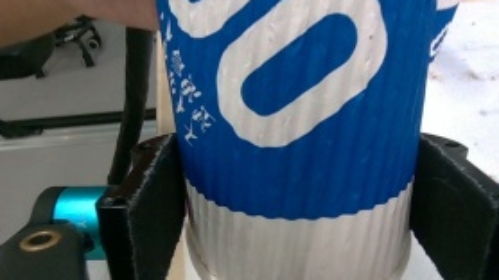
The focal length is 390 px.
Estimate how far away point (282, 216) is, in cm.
8.5
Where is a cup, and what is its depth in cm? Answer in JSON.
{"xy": [297, 43], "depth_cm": 7.1}
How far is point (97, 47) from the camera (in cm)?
210.9
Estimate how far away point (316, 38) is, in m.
0.07
